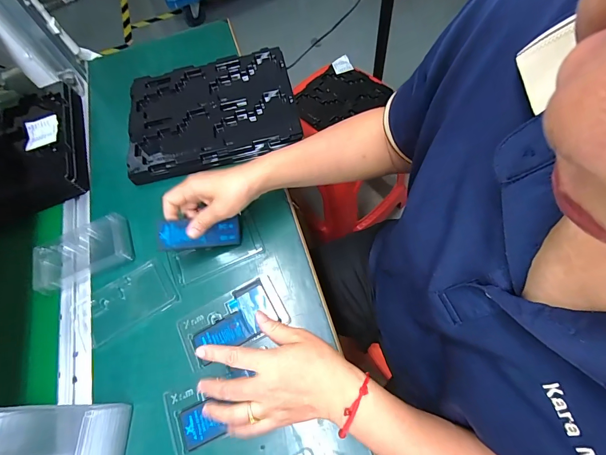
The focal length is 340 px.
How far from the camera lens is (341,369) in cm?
32.3

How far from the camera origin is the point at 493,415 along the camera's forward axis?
0.236 meters

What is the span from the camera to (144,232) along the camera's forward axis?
0.505 metres

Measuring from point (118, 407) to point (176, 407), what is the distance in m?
0.059

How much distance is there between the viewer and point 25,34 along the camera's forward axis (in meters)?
0.554

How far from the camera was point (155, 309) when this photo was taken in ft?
1.435

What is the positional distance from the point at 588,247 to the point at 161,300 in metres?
0.440

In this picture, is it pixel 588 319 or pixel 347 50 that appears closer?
pixel 588 319

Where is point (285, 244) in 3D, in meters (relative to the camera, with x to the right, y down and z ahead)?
(-0.025, 0.024, 0.465)

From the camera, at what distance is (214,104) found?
55.3 cm

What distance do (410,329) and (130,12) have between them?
8.027 feet

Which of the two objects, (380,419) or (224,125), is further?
(224,125)

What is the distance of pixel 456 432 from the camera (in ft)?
1.022

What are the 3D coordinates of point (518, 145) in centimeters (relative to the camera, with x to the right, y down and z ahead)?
(11.9, -4.5, 18.5)

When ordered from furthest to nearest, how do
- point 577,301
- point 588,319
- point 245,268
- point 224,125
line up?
point 224,125 > point 245,268 > point 577,301 > point 588,319

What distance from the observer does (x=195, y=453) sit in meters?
0.360

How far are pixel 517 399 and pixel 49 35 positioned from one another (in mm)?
812

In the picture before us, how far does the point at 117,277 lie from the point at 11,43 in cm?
43.4

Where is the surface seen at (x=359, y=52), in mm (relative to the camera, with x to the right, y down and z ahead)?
(183, -565, 1084)

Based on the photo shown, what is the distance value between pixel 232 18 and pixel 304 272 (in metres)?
1.966

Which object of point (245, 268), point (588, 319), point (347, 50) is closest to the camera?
point (588, 319)

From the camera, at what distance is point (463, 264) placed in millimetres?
247

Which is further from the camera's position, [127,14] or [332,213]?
[127,14]
